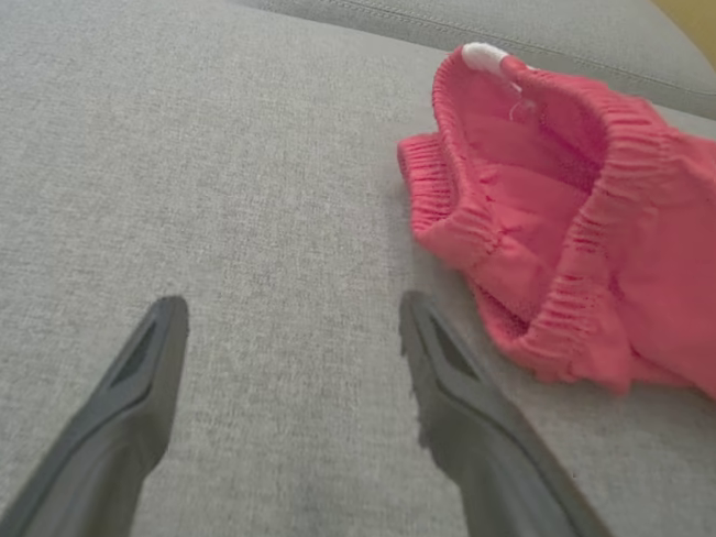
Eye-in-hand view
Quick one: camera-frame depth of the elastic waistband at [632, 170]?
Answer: 16 centimeters
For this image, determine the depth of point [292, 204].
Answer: 20 centimeters
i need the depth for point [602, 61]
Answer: 56 centimeters
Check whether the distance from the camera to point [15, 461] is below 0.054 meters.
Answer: no
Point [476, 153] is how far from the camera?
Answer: 20 centimeters
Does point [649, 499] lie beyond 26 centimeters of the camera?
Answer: no
